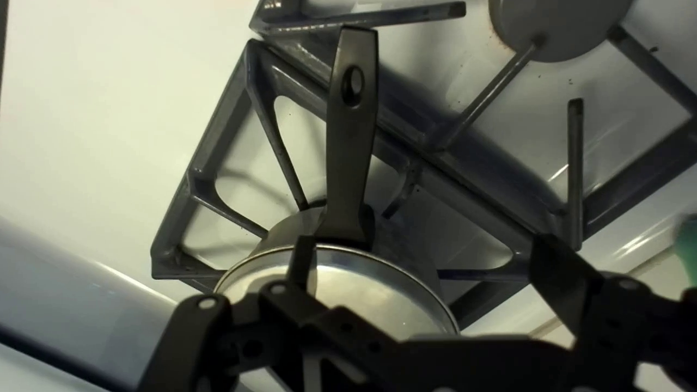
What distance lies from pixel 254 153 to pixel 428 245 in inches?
6.15

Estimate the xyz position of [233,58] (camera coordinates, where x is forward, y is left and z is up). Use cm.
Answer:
(25.5, 7.6, 9.0)

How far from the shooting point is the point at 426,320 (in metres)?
0.201

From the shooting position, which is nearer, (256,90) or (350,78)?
(350,78)

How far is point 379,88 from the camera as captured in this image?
24.9cm

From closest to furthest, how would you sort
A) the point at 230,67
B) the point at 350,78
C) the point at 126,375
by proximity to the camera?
the point at 350,78 → the point at 230,67 → the point at 126,375

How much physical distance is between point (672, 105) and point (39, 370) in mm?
451

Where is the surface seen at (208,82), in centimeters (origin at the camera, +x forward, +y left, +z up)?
(26.7, 9.5, 7.8)

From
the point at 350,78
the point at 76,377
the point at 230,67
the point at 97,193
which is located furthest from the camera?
the point at 97,193

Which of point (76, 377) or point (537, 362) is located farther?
point (76, 377)

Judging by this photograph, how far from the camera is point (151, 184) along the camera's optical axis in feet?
1.051

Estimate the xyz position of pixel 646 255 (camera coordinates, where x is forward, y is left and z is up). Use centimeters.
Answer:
(28.1, -20.7, -3.9)

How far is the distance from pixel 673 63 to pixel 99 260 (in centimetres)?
46.1

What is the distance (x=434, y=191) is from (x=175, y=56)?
193 millimetres

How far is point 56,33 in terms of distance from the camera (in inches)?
10.42

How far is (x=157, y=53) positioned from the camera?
262 mm

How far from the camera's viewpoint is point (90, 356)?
0.354 meters

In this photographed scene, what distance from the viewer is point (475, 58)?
9.78 inches

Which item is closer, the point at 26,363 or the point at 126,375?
the point at 26,363

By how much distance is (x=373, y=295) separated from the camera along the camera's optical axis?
19.9cm

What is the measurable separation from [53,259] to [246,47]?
0.285 meters

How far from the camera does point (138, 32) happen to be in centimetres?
25.6

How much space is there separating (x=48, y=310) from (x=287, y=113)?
0.287 metres
